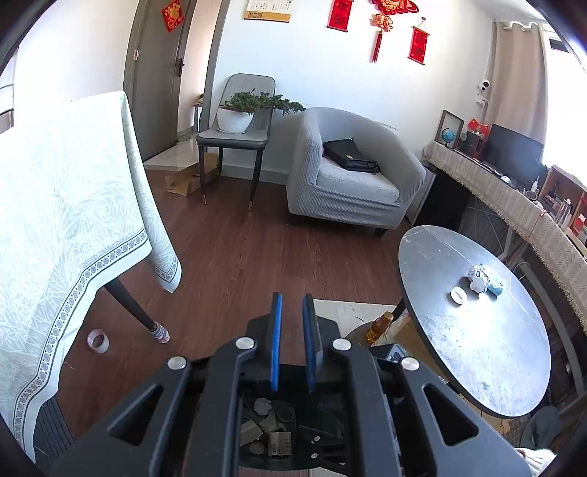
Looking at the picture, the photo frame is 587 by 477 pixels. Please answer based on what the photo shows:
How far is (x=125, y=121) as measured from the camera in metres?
0.237

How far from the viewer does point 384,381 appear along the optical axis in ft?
0.202

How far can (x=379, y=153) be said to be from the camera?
127.5cm

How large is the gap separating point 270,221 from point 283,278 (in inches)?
17.46

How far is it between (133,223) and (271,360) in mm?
345

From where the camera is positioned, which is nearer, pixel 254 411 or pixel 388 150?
pixel 254 411

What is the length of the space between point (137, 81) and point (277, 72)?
1.296 metres

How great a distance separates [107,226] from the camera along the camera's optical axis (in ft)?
0.834

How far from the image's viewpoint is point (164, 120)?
6.194ft

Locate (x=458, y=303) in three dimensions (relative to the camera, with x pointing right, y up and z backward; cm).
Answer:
(26.4, -9.6, -27.5)

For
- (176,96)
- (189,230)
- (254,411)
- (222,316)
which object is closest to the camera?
(254,411)

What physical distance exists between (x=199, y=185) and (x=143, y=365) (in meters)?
1.231

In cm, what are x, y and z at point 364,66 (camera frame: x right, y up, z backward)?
(51.1, 123.5, -116.1)

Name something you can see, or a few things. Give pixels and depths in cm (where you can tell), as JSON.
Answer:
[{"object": "blue scrap", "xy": [495, 290]}, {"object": "small white cap", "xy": [457, 294], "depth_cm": 28.6}, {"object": "round grey table", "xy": [476, 348]}, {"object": "tape roll", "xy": [97, 340]}, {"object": "grey armchair", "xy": [348, 183], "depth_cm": 107.7}, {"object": "cloth-covered table", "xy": [66, 227]}]

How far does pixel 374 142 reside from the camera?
130.6cm

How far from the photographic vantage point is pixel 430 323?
238 millimetres

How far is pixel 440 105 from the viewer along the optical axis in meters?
1.250

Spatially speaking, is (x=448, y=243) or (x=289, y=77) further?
(x=289, y=77)
